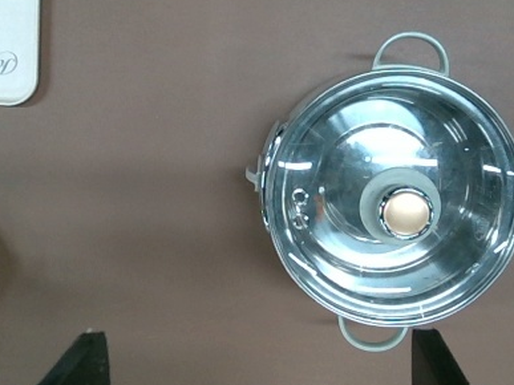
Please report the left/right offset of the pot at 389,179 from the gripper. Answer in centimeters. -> 9.4 to the right
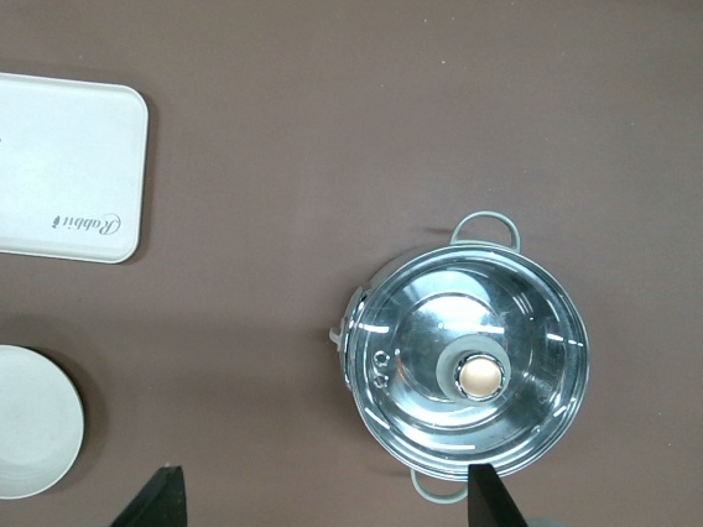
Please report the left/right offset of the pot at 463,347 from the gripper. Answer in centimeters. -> 11.0 to the right
